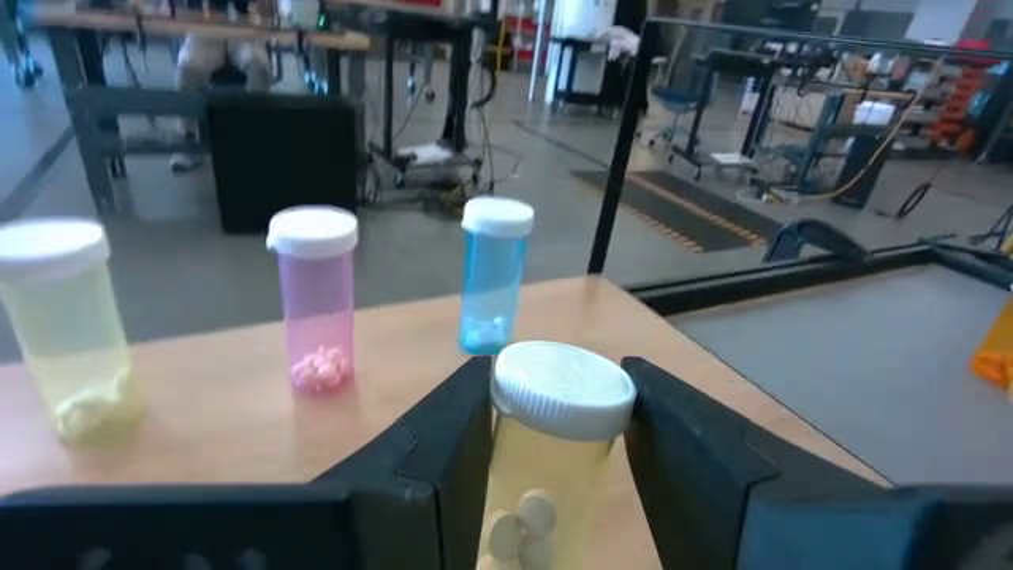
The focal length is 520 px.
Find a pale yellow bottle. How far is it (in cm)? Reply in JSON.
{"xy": [64, 323], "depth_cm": 13.7}
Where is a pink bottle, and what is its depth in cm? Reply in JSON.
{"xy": [317, 301], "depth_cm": 16.7}
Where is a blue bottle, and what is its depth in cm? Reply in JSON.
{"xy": [494, 273], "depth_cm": 20.0}
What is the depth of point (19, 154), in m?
2.558
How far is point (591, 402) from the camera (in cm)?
8.4
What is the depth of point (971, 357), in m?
0.364
